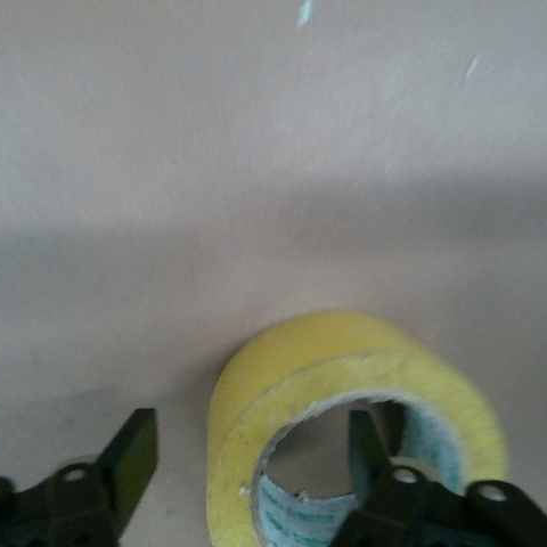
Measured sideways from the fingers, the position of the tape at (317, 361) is 2.2 cm right.
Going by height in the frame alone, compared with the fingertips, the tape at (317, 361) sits higher.
